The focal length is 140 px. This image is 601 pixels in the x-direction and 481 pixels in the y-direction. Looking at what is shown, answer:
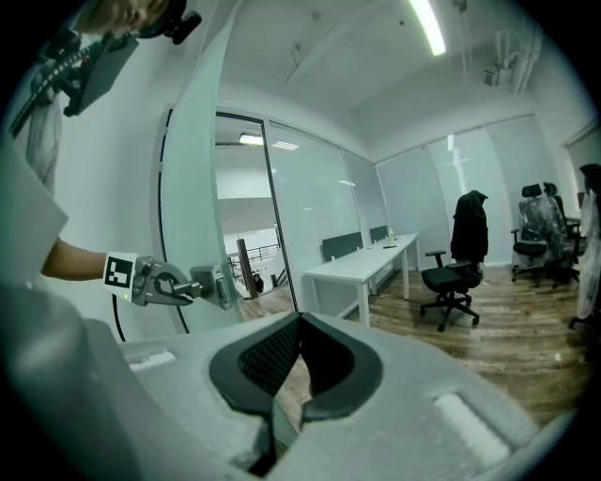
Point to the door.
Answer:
(192, 188)

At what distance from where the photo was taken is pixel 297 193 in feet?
4.317

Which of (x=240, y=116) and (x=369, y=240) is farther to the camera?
(x=369, y=240)

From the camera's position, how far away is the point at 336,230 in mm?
1597

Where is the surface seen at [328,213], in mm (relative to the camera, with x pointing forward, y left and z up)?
(1542, -280, 288)

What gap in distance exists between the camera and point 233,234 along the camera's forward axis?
3.008 m

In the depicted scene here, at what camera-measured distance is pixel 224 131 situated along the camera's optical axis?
2.105 meters

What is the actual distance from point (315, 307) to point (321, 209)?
100.2 centimetres

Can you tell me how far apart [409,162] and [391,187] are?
1.984 feet

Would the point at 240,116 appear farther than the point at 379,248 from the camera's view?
No

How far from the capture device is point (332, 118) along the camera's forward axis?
1886 mm

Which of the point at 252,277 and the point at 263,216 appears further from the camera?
the point at 263,216

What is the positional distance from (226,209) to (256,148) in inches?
62.94

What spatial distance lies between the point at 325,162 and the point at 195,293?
1.809m

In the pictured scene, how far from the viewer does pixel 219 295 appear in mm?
210

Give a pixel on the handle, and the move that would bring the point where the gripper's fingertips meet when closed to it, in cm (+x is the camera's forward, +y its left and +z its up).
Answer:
(213, 284), offset (11.4, 15.1, -2.6)

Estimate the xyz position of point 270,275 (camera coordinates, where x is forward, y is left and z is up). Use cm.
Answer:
(320.0, 74.8, -84.4)

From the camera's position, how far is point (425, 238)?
6.781 feet

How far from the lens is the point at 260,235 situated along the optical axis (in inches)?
131.55
